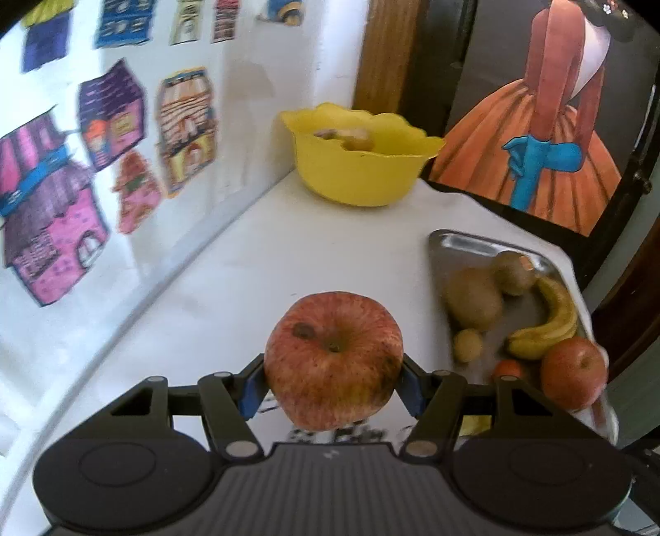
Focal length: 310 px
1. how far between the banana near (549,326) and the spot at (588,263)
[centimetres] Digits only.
85.7
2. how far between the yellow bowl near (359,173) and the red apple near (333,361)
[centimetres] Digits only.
26.8
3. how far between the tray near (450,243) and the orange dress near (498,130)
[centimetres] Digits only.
46.3
